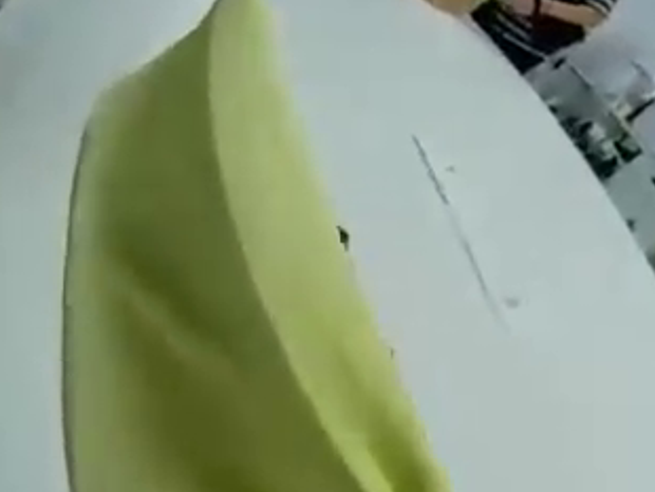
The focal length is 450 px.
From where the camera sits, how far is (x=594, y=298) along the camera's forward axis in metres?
0.542

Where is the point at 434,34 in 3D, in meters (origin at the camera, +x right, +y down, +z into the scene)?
(0.217, -0.502, 0.946)

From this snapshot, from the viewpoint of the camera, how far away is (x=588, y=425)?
37.7 centimetres

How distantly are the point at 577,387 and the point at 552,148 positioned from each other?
60.8cm

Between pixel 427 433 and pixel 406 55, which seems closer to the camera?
pixel 427 433

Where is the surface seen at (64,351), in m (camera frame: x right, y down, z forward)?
(-0.158, 0.051, 0.227)

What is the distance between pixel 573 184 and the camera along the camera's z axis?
784 millimetres

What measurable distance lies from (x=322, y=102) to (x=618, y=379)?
0.499 m

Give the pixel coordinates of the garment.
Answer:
(208, 336)

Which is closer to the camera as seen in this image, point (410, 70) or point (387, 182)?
point (387, 182)

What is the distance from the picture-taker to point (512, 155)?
0.699 m

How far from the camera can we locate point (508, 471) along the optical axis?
0.302 metres

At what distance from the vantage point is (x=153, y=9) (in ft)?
1.632

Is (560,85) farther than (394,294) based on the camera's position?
Yes

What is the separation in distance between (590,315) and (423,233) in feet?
0.894

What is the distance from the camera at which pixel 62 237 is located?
0.886ft

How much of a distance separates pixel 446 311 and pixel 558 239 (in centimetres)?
31.3

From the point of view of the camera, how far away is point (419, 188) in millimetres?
490
